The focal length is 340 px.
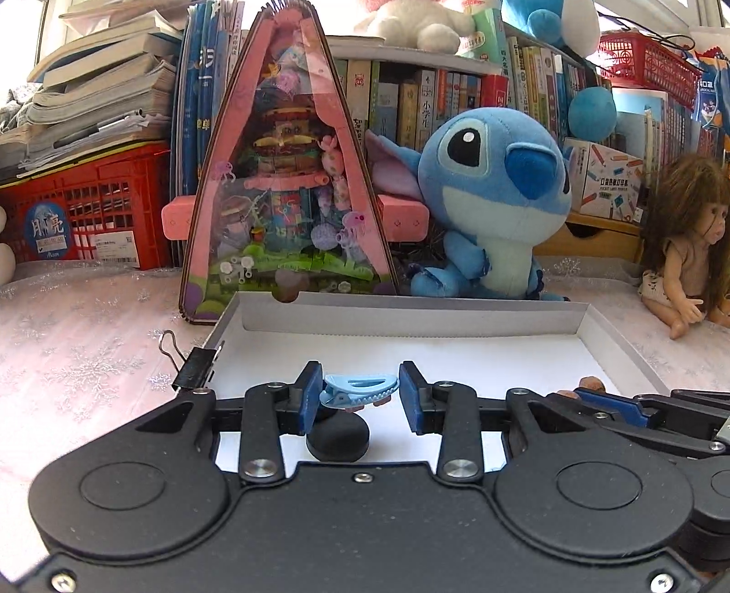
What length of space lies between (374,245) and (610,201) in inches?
13.97

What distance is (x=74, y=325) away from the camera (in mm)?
219

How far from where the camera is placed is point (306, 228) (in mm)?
250

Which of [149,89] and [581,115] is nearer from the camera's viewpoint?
[149,89]

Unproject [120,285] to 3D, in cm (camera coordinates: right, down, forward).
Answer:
(-24.7, -0.2, 28.2)

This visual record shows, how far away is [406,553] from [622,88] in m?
0.66

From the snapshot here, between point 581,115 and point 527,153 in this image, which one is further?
point 581,115

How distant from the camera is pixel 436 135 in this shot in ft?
0.84

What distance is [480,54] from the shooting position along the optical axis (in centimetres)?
33.9

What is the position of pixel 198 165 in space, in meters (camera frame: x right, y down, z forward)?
(-0.170, -0.126, 0.307)

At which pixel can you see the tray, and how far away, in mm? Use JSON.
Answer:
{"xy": [456, 319], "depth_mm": 253}

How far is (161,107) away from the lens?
0.26 metres

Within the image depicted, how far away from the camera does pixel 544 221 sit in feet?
0.81

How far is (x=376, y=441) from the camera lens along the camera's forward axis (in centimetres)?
17.1

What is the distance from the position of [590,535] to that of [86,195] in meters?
0.45

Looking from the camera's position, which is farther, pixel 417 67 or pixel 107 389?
pixel 417 67

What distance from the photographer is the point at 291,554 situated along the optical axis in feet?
0.13

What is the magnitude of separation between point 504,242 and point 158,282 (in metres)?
0.32
